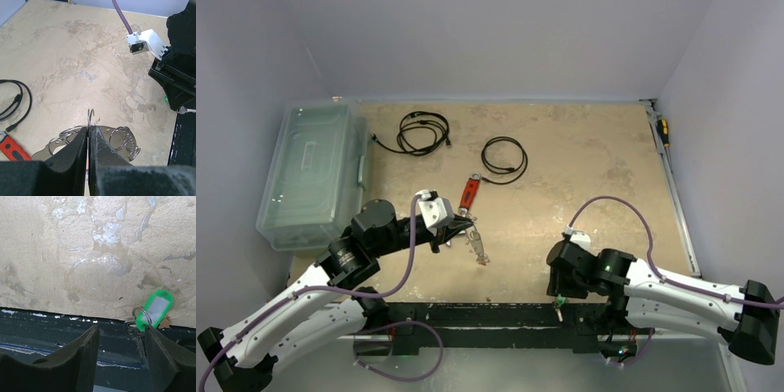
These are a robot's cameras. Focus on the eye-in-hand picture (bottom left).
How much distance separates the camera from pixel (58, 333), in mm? 226
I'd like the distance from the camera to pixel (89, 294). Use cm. 18.3
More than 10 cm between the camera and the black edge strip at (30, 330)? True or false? true
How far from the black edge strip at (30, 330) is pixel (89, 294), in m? 0.110
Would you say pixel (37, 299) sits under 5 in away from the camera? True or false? false
